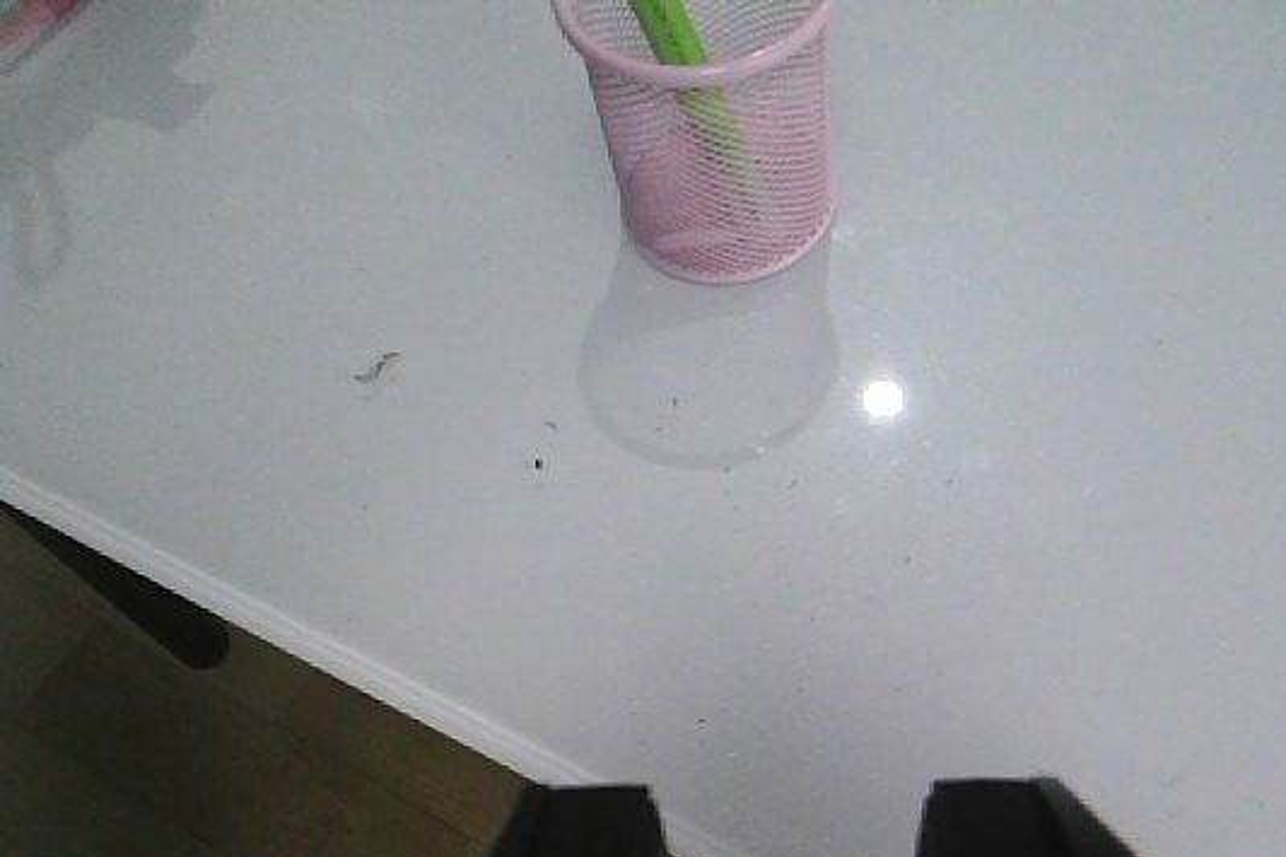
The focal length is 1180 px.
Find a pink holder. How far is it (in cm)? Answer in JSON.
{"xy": [720, 146], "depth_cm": 37.7}
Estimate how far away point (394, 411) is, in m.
0.421
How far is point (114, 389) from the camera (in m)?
0.433
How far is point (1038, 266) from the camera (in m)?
0.431
